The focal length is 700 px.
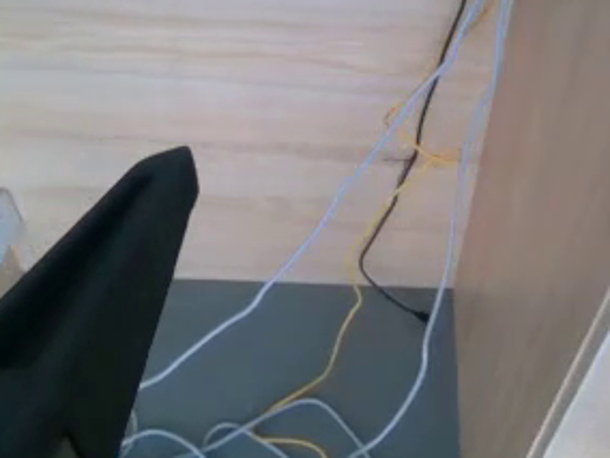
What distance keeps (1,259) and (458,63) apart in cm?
70.6

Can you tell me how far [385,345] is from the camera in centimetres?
113.0

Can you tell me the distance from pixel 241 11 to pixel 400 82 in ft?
0.681

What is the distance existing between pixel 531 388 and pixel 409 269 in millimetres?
520

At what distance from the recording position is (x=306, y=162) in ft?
3.343

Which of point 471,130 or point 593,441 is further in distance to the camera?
point 471,130

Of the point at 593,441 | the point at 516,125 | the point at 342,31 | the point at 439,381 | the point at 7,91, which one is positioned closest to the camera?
the point at 593,441

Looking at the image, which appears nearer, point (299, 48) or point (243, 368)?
point (299, 48)

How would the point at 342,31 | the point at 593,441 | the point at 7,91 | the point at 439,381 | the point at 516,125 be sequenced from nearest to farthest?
the point at 593,441 → the point at 516,125 → the point at 342,31 → the point at 7,91 → the point at 439,381

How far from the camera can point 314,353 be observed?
1134 mm

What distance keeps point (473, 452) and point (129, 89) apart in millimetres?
642

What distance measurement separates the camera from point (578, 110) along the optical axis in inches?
21.00

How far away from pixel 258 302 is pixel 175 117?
0.351 metres

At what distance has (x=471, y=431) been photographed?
3.089 feet

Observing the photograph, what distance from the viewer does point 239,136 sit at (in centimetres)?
100.0

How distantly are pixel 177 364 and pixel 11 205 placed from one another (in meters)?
0.332

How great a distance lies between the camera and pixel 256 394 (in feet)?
3.628

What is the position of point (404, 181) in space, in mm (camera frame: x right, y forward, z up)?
(145, 1018, 64)

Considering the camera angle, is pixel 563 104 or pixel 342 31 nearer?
pixel 563 104

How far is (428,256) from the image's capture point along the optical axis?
3.697 ft

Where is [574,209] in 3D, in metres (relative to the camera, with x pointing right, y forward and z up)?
(0.208, 0.534, 0.013)

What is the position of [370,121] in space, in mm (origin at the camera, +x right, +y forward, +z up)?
(89, 950, 139)

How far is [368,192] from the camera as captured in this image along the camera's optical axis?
3.435 ft
